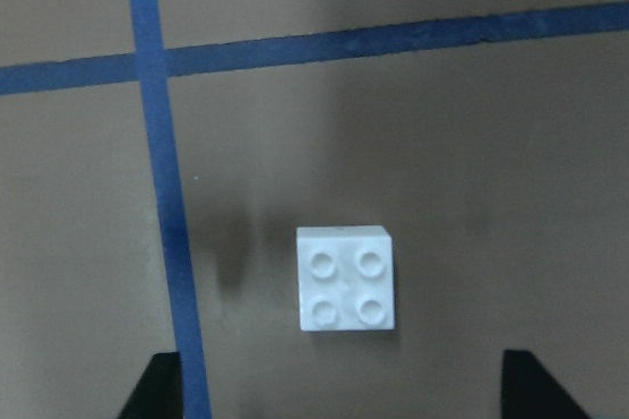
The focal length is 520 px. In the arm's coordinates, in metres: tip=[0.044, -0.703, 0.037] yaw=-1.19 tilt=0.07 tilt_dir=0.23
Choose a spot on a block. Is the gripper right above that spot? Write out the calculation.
Block: pixel (344, 262)
Spot straight below the gripper: (340, 335)
Gap right in the picture ≈ 0.001 m
Gap up in the picture ≈ 0.025 m
Picture right, in the arm's axes = (cos(yaw), sin(yaw)) = (cos(-1.19), sin(-1.19)) = (0.372, -0.928)
Picture up, in the arm's axes = (-sin(yaw), cos(yaw)) = (0.928, 0.372)
Move = gap right * picture right + gap up * picture up = 0.001 * (0.372, -0.928) + 0.025 * (0.928, 0.372) = (0.024, 0.008) m
New position = tip + move = (0.044, -0.703) + (0.024, 0.008) = (0.068, -0.695) m
Distance to move = sqrt(0.024^2 + 0.008^2) = 0.025 m
Lined up (within 0.02 m)? 0.025 >= 0.02, so no
